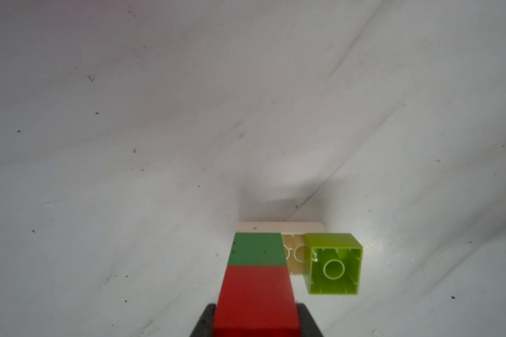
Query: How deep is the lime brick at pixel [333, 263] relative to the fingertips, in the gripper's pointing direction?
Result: 4.0 centimetres.
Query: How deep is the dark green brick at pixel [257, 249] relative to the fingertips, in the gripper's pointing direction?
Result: 3.3 centimetres.
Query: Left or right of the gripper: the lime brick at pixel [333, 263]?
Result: Right.
